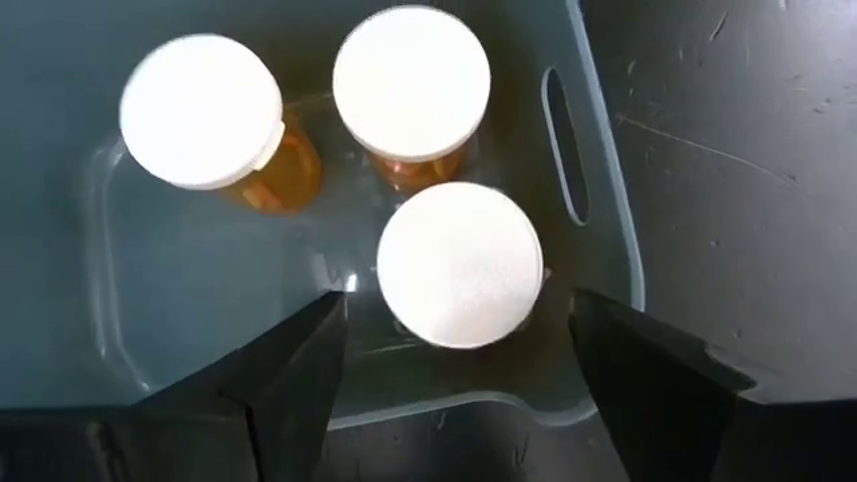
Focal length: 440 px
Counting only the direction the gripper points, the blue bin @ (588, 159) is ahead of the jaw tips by 1.1 centimeters.
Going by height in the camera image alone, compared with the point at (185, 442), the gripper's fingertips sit higher.
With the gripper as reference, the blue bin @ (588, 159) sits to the right.
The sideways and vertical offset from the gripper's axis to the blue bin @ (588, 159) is 2.9 centimeters right and 3.6 centimeters up.
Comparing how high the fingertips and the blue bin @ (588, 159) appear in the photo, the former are lower.
